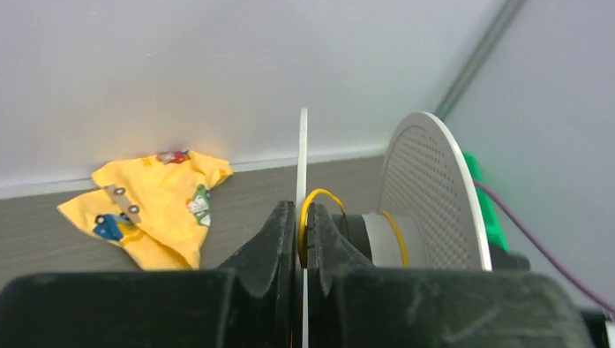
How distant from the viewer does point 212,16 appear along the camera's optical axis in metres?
0.556

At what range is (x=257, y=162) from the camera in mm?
808

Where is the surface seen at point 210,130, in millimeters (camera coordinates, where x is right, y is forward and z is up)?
(-181, 709, 82)

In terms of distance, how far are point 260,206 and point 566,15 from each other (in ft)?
2.277

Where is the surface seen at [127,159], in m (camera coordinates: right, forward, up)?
(-0.320, 0.672, 0.026)

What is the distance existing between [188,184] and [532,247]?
0.731m

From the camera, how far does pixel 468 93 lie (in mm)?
926

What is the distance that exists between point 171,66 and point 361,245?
501 mm

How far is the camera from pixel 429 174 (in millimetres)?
182

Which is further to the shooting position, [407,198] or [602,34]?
[602,34]

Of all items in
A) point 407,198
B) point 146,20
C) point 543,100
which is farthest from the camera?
point 543,100

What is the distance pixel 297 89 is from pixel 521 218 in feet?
1.874

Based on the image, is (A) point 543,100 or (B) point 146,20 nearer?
(B) point 146,20

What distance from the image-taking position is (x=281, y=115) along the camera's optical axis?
30.00 inches

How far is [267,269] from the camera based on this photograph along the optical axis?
0.082 meters

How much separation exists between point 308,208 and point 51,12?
0.505 metres

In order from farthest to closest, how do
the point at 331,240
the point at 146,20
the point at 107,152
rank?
the point at 107,152
the point at 146,20
the point at 331,240

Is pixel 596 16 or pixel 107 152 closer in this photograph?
pixel 107 152

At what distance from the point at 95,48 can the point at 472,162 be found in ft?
2.659

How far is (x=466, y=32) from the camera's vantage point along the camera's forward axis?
2.710 ft

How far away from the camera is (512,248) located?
0.868 m

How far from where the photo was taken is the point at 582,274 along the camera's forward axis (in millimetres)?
754

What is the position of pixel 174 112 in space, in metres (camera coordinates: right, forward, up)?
(-0.228, 0.647, 0.105)
